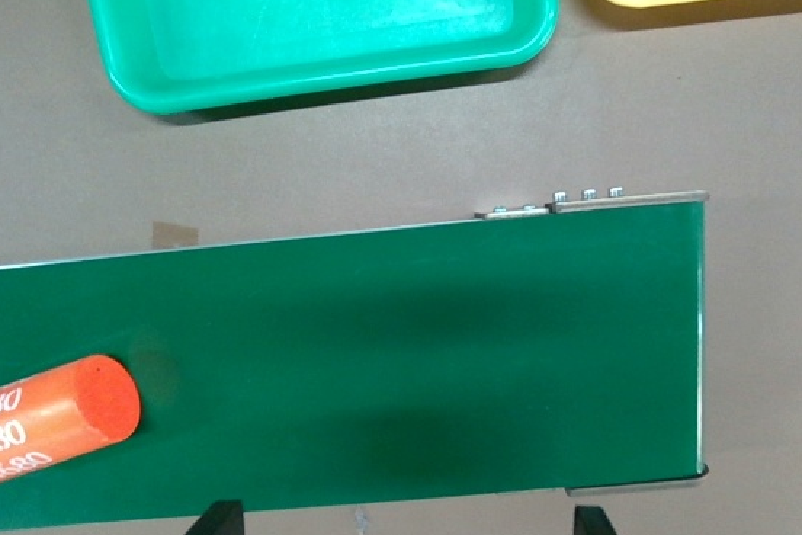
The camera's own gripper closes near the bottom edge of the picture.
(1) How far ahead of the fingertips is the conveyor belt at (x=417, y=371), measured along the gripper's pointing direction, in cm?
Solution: around 13.3 cm
